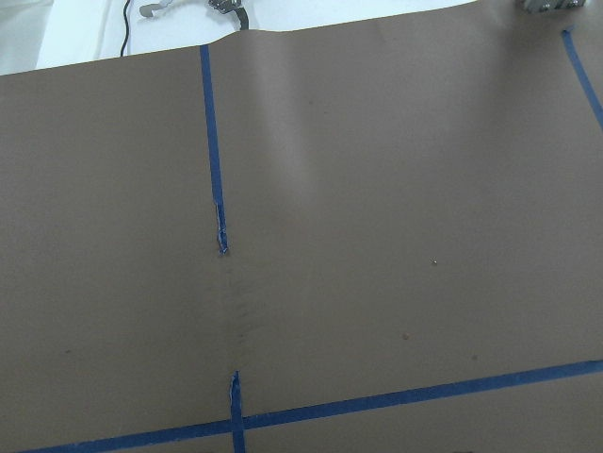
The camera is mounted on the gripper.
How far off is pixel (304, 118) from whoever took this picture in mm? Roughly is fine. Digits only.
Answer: 463
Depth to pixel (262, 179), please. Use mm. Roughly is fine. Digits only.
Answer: 440
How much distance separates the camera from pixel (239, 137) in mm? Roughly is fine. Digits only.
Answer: 458
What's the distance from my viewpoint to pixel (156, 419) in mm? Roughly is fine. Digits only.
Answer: 365
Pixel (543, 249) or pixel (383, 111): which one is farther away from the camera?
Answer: pixel (383, 111)
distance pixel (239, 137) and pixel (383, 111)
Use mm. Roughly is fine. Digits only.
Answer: 154
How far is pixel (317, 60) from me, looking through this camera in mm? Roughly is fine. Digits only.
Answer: 488
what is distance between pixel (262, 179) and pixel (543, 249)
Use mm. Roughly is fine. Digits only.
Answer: 272
